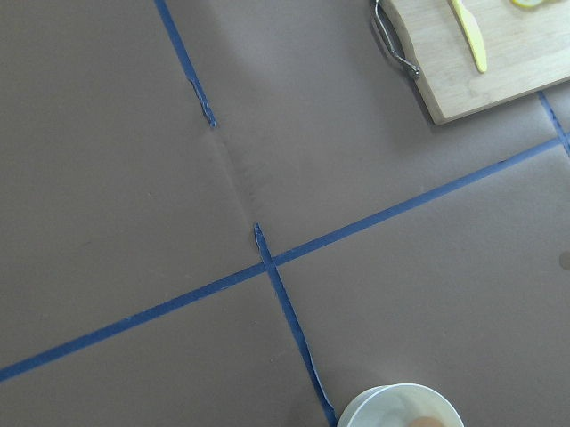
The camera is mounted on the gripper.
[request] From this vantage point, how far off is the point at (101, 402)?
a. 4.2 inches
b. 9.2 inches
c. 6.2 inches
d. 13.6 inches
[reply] d.
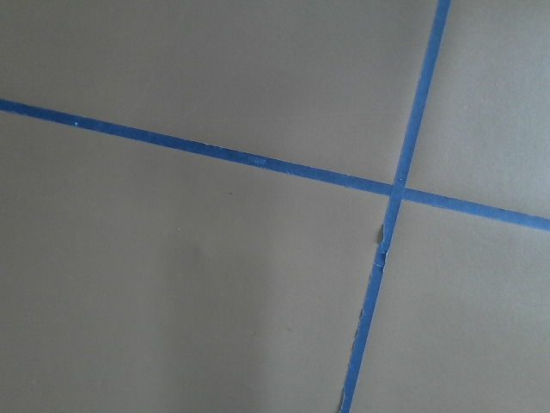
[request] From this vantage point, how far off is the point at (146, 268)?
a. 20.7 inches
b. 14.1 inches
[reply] b.
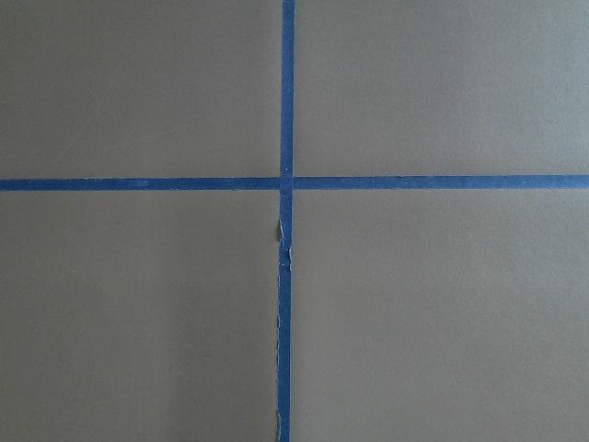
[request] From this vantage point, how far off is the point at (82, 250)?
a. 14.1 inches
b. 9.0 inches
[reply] a.
